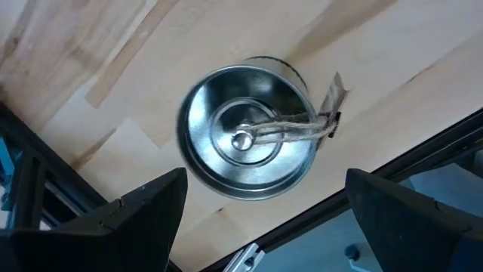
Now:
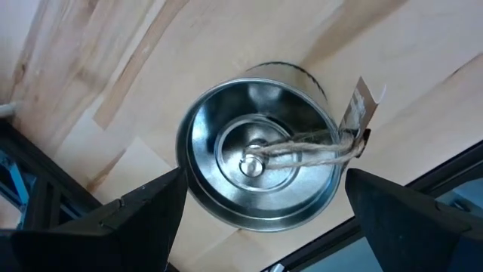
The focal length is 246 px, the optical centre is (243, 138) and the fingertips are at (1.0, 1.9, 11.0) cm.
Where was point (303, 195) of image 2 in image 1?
[284, 169]
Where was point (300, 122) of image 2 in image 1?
[284, 106]
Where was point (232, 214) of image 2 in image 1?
[221, 185]
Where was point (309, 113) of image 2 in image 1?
[292, 98]
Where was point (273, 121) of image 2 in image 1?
[262, 104]
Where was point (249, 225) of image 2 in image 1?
[235, 194]
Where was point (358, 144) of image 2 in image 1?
[331, 124]
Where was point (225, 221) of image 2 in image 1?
[215, 190]
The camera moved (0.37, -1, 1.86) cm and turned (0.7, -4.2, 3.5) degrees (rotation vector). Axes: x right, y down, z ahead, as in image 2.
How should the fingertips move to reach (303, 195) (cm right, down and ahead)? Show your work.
Match in image 1: (284, 169)
Lens distortion: small
Corrected for the turn = (284, 169) rotated by (-0.7, 4.2, -3.5) degrees = (305, 169)
Disparity in y = 169 - 195 = -26 px
Pixels from centre = 169 - 138 = 31 px
Depth = (focal length * move down - pixels from centre * move ahead) / disparity = (246 * (-1) - 31 * 1.86) / (-26) = (-246 - 57.66) / (-26) = -303.66 / (-26) = 11.7 cm
Right of the camera = (x - centre x) * depth / focal length = (303 - 243) * 11.7 / 246 = 2.9 cm
Down from the camera = (y - centre y) * depth / focal length = (195 - 138) * 11.7 / 246 = 2.7 cm
Offset = (right, down, depth) - fingertips = (2.9, 2.7, 11.7) - (1.0, 1.9, 11.0) = (1.9, 0.8, 0.7) cm
Would the fingertips close on that exact spot? maybe
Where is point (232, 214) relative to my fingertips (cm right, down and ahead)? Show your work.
Match in image 1: (221, 185)
Lens distortion: small
Corrected for the turn = (221, 185) rotated by (-0.7, 4.2, -3.5) degrees = (242, 189)
Disparity in y = 189 - 214 = -25 px
Pixels from centre = 189 - 138 = 51 px
Depth = (focal length * move down - pixels from centre * move ahead) / disparity = (246 * (-1) - 51 * 1.86) / (-25) = (-246 - 94.86) / (-25) = -340.86 / (-25) = 13.6 cm
Right of the camera = (x - centre x) * depth / focal length = (232 - 243) * 13.6 / 246 = -0.6 cm
Down from the camera = (y - centre y) * depth / focal length = (214 - 138) * 13.6 / 246 = 4.2 cm
Offset = (right, down, depth) - fingertips = (-0.6, 4.2, 13.6) - (1.0, 1.9, 11.0) = (-1.6, 2.3, 2.6) cm
Would the fingertips close on that exact spot? no
